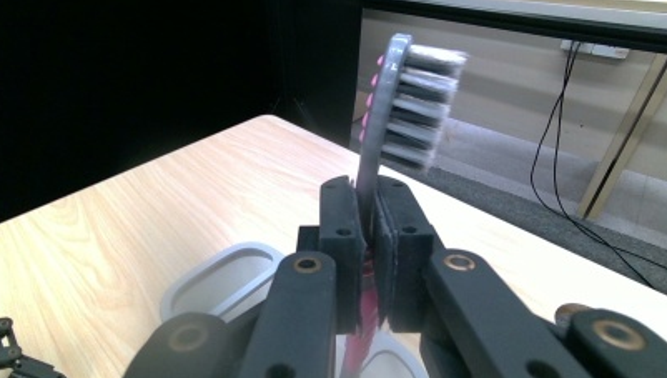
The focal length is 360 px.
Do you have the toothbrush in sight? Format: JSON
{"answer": true}
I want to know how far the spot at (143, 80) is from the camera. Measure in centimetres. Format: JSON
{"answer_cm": 94.4}
